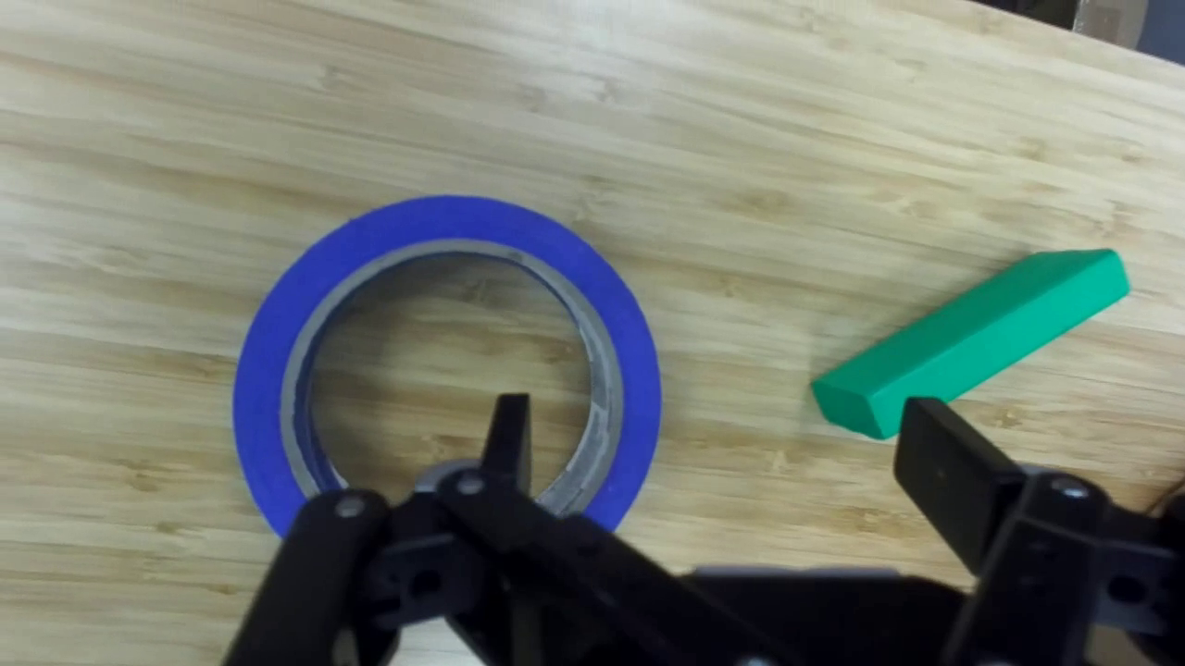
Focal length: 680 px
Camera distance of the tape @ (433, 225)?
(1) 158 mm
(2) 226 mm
1
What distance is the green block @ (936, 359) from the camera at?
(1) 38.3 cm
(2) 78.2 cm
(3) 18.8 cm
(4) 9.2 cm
3
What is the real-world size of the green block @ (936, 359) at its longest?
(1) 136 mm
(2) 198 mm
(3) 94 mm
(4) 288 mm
3
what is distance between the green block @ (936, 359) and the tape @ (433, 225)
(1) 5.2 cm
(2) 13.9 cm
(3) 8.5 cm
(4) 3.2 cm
2
